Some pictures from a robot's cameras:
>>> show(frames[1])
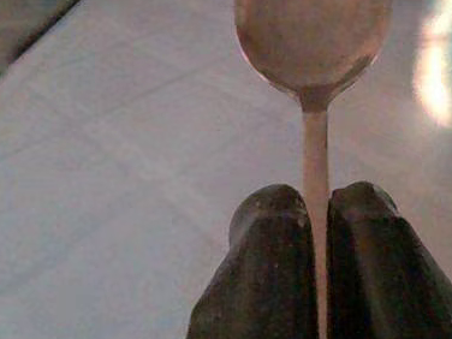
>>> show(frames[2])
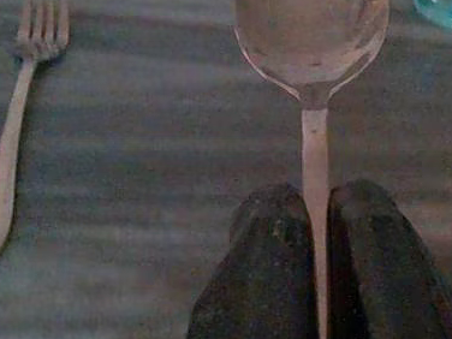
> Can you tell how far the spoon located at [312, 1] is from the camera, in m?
0.120m
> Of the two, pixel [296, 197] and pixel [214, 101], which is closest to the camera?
Pixel [296, 197]
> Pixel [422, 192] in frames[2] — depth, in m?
0.192m
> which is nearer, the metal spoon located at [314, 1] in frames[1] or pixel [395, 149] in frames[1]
The metal spoon located at [314, 1] in frames[1]
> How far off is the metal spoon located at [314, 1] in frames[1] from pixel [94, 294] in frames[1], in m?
0.156m
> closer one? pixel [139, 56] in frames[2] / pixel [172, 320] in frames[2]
Pixel [172, 320] in frames[2]
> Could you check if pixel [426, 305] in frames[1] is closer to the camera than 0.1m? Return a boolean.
True
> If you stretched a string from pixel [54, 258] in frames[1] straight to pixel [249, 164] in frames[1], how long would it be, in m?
0.114m
